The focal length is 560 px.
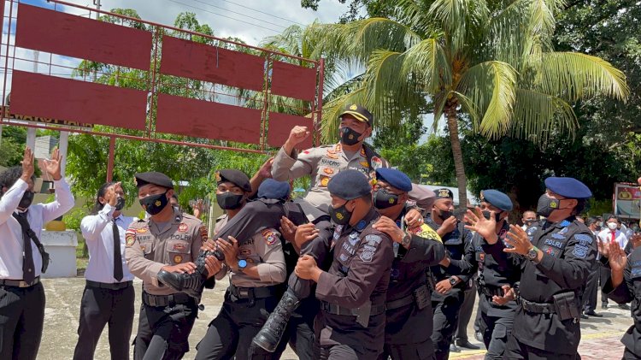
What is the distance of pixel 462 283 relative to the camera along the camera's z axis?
562 cm

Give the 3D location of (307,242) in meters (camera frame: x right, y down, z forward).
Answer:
(-0.08, 0.40, 3.60)

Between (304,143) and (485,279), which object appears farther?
(304,143)

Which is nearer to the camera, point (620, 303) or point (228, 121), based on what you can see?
point (620, 303)

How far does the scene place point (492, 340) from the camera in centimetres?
494

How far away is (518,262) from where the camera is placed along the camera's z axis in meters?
4.72

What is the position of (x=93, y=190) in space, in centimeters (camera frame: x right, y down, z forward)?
(-674, 30, 1677)

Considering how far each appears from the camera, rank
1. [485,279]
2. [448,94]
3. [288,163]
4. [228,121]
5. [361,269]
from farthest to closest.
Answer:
1. [448,94]
2. [228,121]
3. [485,279]
4. [288,163]
5. [361,269]

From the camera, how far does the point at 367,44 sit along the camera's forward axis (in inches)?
528

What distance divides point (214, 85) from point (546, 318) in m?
8.61

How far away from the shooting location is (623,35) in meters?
14.4

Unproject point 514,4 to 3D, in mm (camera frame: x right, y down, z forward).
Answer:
(4493, -4066, 13102)

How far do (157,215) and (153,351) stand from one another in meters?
1.03

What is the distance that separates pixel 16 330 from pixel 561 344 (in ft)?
13.1

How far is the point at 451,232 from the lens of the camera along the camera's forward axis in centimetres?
576

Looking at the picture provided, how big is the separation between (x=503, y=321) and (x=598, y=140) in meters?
12.7

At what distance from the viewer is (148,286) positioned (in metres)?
4.29

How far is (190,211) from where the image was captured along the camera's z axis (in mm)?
20625

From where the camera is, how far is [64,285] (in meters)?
10.4

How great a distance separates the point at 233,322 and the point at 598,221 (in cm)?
1194

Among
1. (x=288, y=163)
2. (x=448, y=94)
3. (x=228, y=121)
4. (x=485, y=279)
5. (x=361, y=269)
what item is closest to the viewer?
(x=361, y=269)

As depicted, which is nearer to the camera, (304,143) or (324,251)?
(324,251)

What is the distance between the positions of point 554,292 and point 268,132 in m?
6.81
